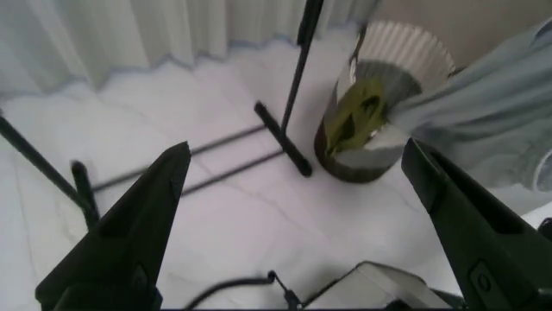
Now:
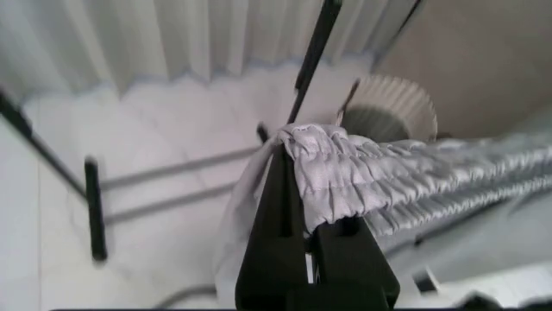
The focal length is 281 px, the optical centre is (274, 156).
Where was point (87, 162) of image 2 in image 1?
[74, 168]
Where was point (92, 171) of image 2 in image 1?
[82, 176]
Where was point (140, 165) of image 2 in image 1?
[133, 160]
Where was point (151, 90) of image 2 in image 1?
[132, 82]
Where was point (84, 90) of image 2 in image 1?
[57, 90]
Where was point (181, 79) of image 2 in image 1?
[163, 68]
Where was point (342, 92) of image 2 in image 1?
[334, 62]
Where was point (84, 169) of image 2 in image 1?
[71, 174]
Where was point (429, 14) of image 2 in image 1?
out of view
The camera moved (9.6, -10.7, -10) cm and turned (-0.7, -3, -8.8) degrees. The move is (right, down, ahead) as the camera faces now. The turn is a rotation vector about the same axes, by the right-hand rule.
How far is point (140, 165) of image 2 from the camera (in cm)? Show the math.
In image 1: (133, 160)
Lens distortion: small
Corrected for the turn = (133, 160) rotated by (0.7, 3, 8.8) degrees = (152, 137)
Disparity in y = 137 − 165 = -28 px
Pixels from centre = 137 − 156 = -19 px
Depth = (focal length × move down − pixels from centre × move ahead) / disparity = (281 × (-10.7) − (-19) × (-10)) / (-28) = (-3006.7 − 190) / (-28) = -3196.7 / (-28) = 114.2 cm
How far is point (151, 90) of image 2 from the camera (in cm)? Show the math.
In image 1: (132, 82)
Lens distortion: small
Corrected for the turn = (132, 82) rotated by (0.7, 3, 8.8) degrees = (162, 61)
Disparity in y = 61 − 90 = -29 px
Pixels from centre = 61 − 156 = -95 px
Depth = (focal length × move down − pixels from centre × move ahead) / disparity = (281 × (-10.7) − (-95) × (-10)) / (-29) = (-3006.7 − 950) / (-29) = -3956.7 / (-29) = 136.4 cm
